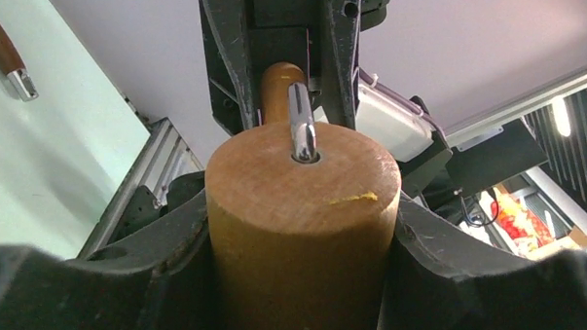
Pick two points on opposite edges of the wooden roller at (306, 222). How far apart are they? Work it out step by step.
Real size ≈ 3.6 cm
Edge pixels: (209, 222), (394, 222)
Size in pixels = 394 - 209 = 185 px
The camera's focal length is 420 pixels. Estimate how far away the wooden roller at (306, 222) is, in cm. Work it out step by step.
Distance = focal length × real size / size in pixels = 420 × 3.6 / 185 = 8.2 cm
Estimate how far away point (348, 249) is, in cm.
7.7
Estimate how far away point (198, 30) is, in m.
0.755
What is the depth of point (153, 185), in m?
0.678
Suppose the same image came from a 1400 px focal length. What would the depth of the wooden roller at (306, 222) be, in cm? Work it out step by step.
Distance = focal length × real size / size in pixels = 1400 × 3.6 / 185 = 27.2 cm
